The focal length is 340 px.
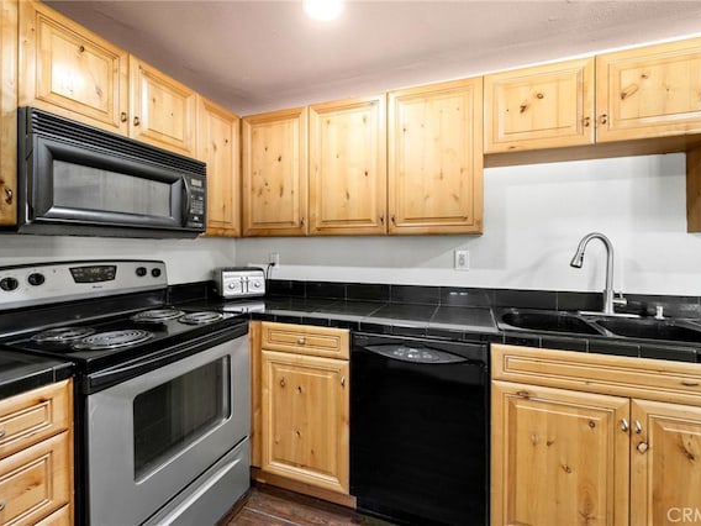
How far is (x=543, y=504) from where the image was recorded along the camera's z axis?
136 cm

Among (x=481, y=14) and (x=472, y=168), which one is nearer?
(x=481, y=14)

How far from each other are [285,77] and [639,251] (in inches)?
84.8

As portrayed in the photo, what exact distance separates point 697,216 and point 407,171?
1.39 meters

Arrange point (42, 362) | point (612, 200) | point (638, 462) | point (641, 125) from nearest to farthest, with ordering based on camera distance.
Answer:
point (42, 362)
point (638, 462)
point (641, 125)
point (612, 200)

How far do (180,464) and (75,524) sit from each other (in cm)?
36

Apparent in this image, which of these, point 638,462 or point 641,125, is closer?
point 638,462

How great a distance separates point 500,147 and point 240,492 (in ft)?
7.08

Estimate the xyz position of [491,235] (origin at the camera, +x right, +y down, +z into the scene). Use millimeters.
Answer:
(835, -164, 2000)

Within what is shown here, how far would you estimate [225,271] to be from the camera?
220 centimetres

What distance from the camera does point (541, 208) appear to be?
1907 millimetres

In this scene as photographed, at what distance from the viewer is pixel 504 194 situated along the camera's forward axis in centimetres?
198

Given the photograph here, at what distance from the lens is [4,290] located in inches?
51.6

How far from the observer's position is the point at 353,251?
2.30m

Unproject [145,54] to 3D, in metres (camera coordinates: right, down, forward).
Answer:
(-1.08, -1.09, 1.77)

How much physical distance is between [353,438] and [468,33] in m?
2.01

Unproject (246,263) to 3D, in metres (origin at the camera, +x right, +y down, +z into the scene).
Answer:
(-0.80, 0.01, 2.61)

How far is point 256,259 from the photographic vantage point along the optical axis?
8.47 ft

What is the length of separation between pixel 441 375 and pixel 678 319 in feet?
4.02

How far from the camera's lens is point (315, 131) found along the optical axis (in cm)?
204

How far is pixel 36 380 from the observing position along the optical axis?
0.96 m

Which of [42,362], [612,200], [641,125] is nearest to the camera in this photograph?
[42,362]

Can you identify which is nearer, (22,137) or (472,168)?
(22,137)
